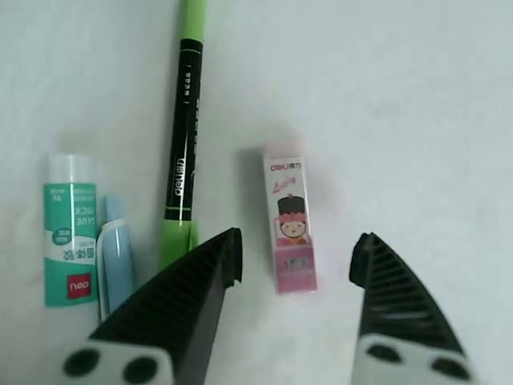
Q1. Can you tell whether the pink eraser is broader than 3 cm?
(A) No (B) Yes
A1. (A)

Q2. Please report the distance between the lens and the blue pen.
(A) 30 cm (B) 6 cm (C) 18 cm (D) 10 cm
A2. (C)

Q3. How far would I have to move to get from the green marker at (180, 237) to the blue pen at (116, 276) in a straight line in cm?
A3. 4 cm

